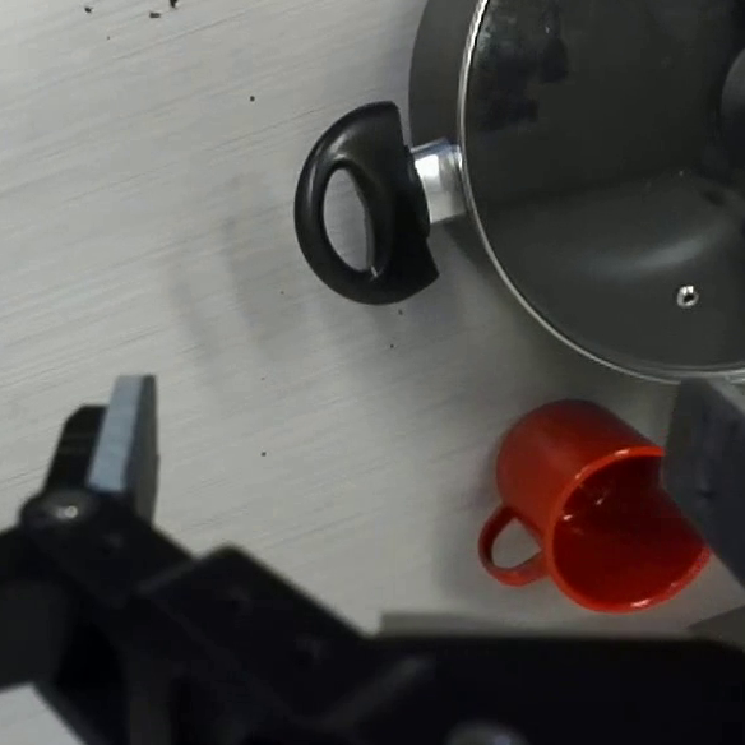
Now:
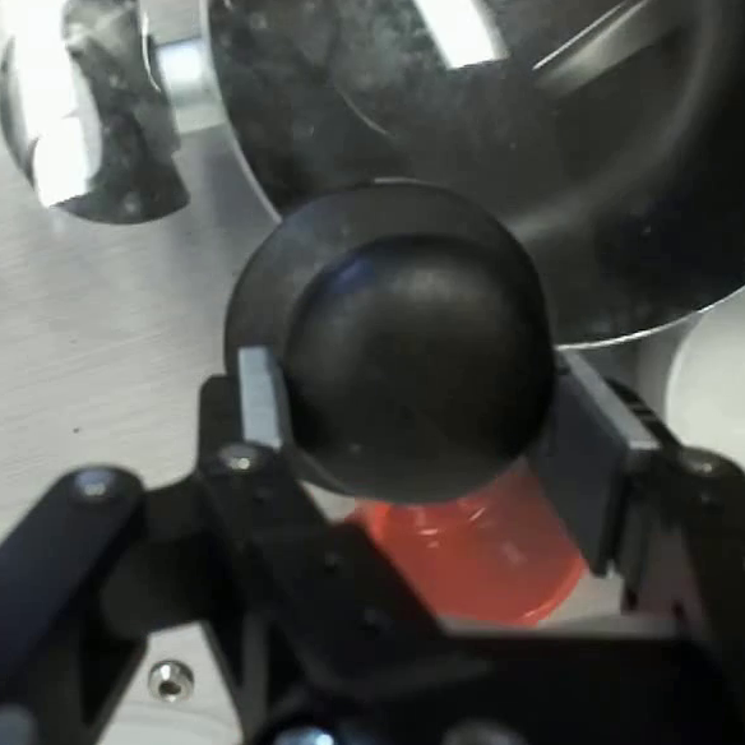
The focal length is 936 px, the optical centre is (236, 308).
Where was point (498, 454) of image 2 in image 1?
moved
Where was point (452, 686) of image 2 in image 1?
on the gripper
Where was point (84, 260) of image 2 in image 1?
[273, 312]
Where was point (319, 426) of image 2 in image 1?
moved
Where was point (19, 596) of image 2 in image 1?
on the gripper
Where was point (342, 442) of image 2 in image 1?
moved
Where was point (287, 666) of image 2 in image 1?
on the gripper
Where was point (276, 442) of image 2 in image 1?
on the gripper
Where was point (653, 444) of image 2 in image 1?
on the gripper
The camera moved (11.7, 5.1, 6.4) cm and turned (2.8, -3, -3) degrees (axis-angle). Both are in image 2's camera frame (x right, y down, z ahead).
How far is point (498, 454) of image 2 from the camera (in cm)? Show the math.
Same point in image 1: it moved, so can't triangulate
Depth: about 15.9 cm
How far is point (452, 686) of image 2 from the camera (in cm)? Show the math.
Same point in image 1: it moves with the camera, so can't triangulate
Depth: about 7.8 cm
